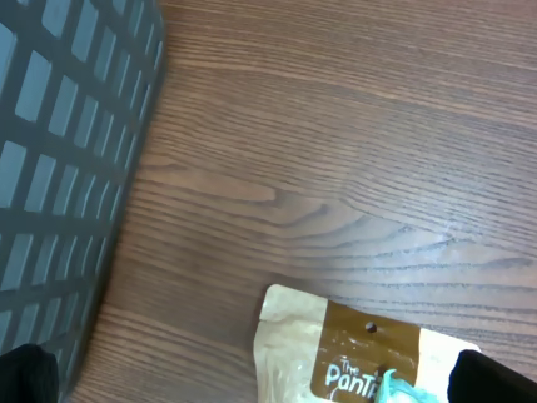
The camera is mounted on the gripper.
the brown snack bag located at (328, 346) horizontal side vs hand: right
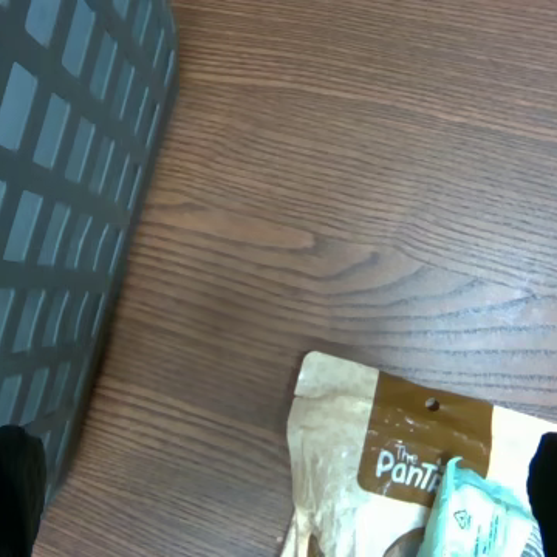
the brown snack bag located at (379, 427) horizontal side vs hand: right
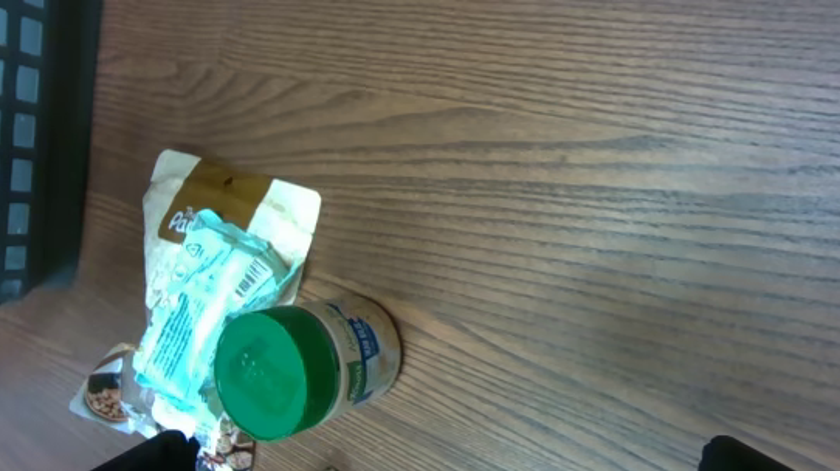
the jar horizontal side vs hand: left
